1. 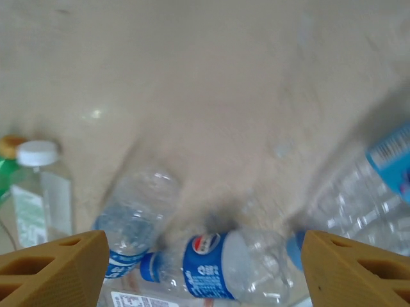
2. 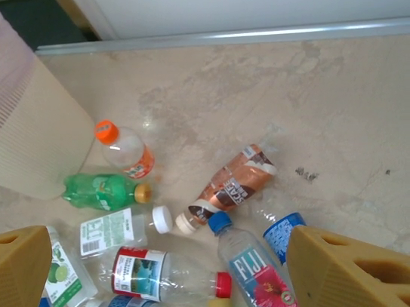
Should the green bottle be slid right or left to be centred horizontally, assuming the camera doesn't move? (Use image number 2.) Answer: right
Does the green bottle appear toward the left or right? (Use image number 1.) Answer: left
